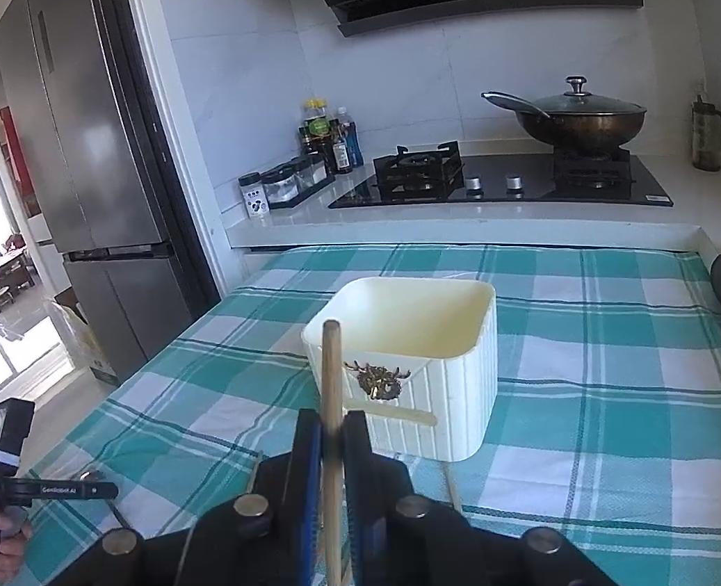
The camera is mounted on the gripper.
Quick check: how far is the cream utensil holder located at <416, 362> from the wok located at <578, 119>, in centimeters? 68.8 cm
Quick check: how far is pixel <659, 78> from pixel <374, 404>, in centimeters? 119.8 cm
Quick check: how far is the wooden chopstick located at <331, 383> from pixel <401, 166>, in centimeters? 96.1 cm
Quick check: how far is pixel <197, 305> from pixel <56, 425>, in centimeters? 172.1 cm
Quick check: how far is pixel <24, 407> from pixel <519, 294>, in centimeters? 63.6 cm
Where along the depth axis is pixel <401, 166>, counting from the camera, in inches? 40.5 in
